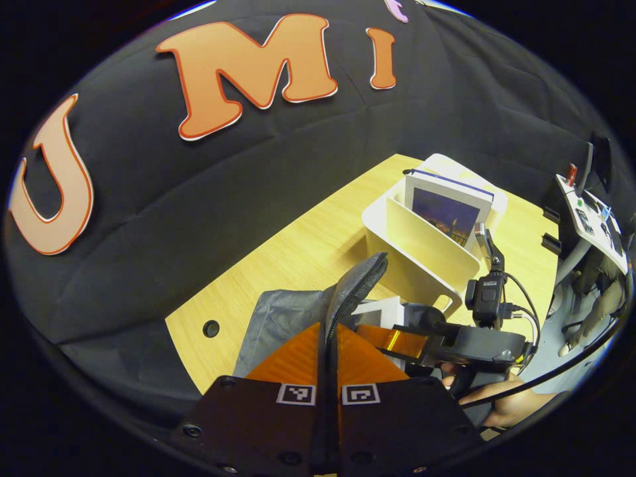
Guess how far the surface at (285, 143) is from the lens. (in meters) 0.441 meters
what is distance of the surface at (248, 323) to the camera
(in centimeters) 45.6 centimeters
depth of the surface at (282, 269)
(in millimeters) 554 millimeters
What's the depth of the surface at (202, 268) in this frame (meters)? 0.505 meters
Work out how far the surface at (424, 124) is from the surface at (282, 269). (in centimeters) 96.6 centimeters
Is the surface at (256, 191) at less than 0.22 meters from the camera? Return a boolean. false
